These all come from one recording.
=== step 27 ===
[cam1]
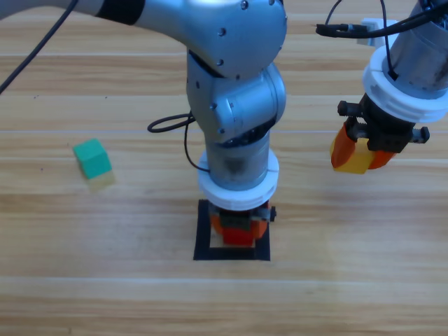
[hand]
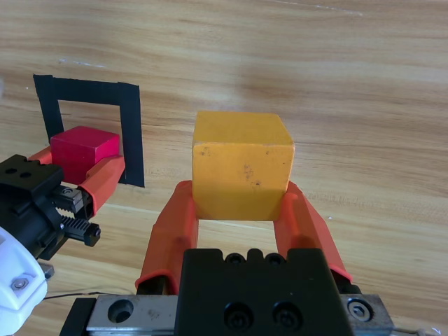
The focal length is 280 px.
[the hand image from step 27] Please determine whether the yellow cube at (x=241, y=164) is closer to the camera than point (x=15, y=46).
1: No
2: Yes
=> 2
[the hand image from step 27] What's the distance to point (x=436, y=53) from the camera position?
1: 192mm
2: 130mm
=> 1
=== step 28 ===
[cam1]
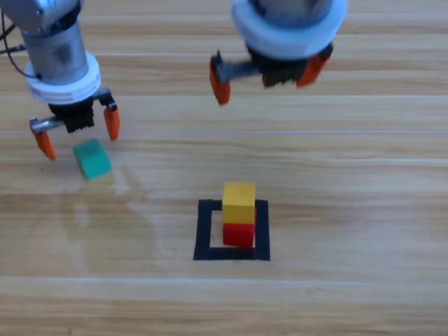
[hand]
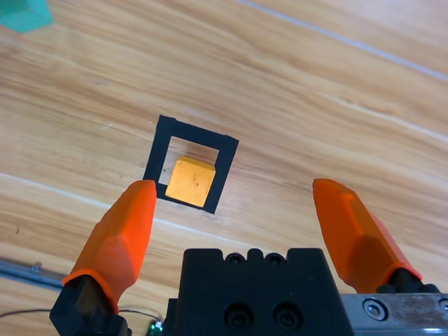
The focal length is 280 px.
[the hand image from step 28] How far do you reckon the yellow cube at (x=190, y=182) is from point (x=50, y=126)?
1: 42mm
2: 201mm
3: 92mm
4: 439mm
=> 2
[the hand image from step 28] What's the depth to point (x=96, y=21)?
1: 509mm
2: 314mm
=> 2
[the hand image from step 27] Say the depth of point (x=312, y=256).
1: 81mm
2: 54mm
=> 1
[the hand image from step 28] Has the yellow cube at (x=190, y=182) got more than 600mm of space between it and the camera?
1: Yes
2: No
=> 2
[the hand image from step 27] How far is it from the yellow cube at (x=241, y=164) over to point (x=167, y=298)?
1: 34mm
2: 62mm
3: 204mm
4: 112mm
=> 2
